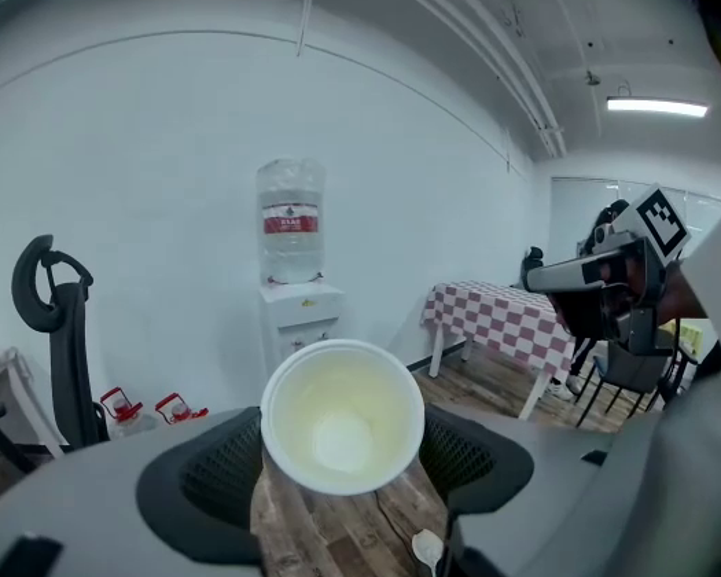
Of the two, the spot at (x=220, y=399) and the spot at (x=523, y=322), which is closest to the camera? the spot at (x=220, y=399)
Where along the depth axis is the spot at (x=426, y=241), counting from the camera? Around 135.0 centimeters.
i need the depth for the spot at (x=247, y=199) Somewhere near 73.3 centimeters.
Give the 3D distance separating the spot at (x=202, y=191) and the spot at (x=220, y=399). Close to 92.8 centimeters.
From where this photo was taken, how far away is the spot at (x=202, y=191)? Approximately 62.4 centimeters.
